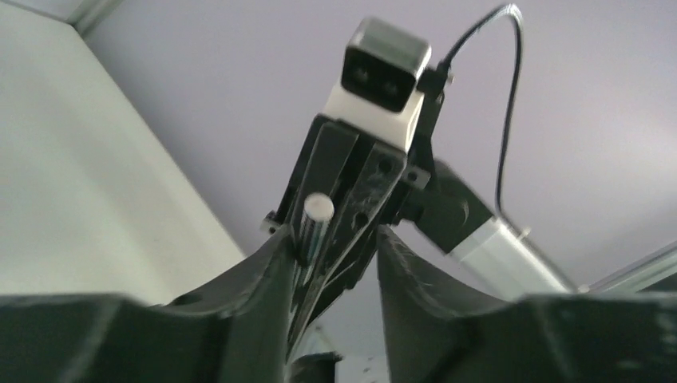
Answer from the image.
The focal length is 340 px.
Give me the range from the camera to point (362, 54). A rough figure will do.
=> Around 7 inches.
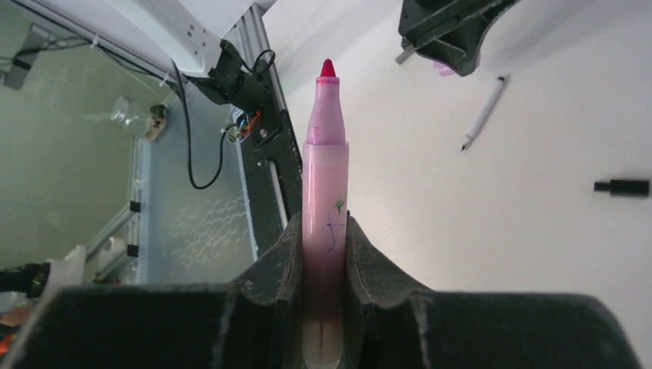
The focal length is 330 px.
Give me the range from the camera to point (144, 240). A rough figure will do.
=> Around 30 inches.
